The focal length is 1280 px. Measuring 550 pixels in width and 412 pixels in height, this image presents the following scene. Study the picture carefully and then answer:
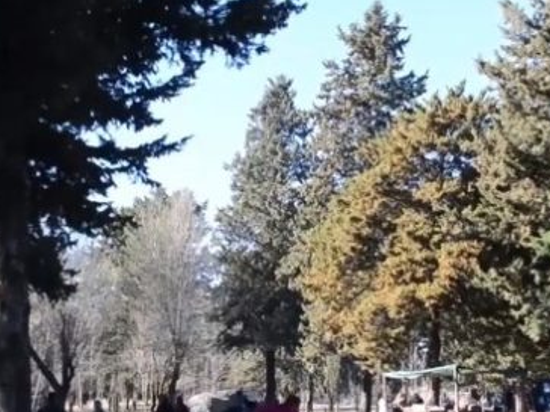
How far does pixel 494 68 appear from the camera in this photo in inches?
1849

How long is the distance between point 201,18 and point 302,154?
186 feet

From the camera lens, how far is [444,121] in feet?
166

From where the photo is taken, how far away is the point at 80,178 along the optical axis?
22.3 metres

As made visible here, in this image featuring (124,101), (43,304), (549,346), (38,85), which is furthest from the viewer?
(43,304)

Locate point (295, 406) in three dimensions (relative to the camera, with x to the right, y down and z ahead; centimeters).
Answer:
(37, 366, 2326)

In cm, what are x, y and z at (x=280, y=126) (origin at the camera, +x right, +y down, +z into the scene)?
(31, -478, 7621)

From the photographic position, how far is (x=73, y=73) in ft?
56.3

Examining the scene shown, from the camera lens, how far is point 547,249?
40963 millimetres

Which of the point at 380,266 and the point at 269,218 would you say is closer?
the point at 380,266

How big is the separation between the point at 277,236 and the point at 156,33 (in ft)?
169

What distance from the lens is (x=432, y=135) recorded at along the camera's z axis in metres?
50.5

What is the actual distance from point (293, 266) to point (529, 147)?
23.6 m

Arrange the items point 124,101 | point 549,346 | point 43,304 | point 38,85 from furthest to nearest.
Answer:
point 43,304 > point 549,346 > point 124,101 > point 38,85

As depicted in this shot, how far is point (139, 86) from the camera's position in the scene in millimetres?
21138

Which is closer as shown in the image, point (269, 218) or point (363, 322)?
point (363, 322)

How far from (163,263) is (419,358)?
82.3 feet

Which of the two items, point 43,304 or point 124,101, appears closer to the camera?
point 124,101

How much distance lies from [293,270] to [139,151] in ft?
139

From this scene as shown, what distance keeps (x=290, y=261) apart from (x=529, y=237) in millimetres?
23381

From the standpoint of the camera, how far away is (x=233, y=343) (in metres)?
69.3

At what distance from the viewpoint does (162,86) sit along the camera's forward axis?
21342 mm

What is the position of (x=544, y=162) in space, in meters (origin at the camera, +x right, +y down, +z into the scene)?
(9.01, -1.47, 43.17)
